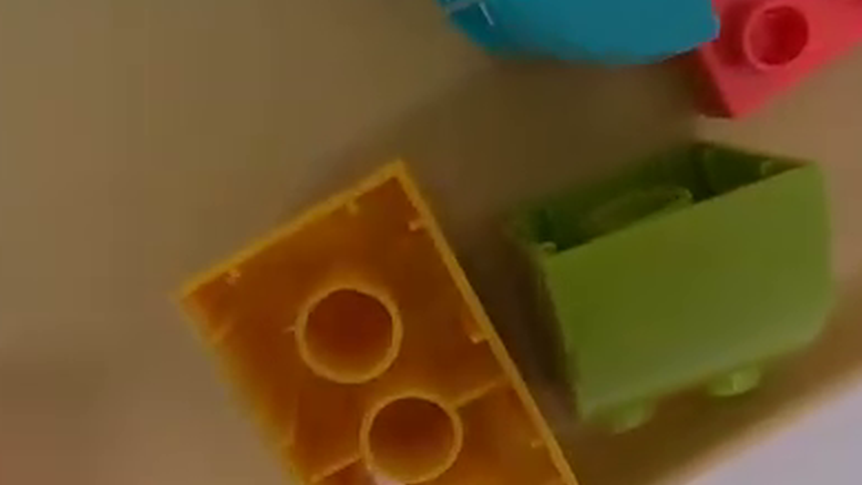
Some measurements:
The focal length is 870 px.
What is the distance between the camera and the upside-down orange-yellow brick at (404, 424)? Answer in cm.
That's 11.6cm.
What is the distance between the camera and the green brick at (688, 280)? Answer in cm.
That's 10.0cm.
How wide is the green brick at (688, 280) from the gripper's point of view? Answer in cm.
That'd be about 3.3cm.
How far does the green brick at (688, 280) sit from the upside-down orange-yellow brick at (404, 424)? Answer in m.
~0.040m
